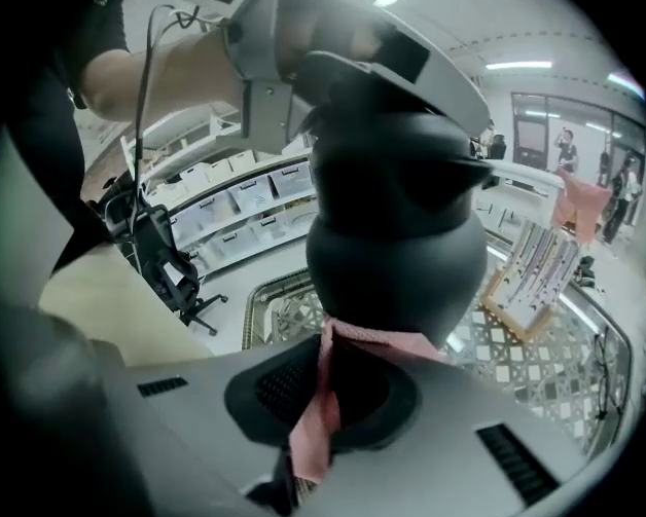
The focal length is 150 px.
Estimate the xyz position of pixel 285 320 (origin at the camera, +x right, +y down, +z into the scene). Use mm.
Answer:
(-68, 112, 266)

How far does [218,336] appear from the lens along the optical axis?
1.03m

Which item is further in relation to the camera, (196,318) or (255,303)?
(196,318)

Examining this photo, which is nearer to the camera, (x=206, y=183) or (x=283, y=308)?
(x=283, y=308)

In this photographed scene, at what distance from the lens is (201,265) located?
1537mm

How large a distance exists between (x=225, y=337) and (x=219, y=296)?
0.43 metres

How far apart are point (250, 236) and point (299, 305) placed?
1591 millimetres

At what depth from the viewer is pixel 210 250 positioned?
152.5 centimetres

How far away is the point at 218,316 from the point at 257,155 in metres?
1.55

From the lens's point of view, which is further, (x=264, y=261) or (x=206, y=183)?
(x=264, y=261)

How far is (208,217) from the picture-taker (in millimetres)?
1398

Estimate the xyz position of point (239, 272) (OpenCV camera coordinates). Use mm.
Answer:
(-973, 166, 1679)

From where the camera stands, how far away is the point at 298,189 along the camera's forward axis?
5.218ft

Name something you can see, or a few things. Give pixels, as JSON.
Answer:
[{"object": "dark rounded kettle", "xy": [396, 233]}, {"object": "pink cloth", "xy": [321, 413]}]

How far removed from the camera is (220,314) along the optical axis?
1.22 m

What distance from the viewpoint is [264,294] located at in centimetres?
31.9

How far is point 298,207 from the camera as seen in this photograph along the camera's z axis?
2156 mm

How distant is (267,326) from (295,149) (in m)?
1.65
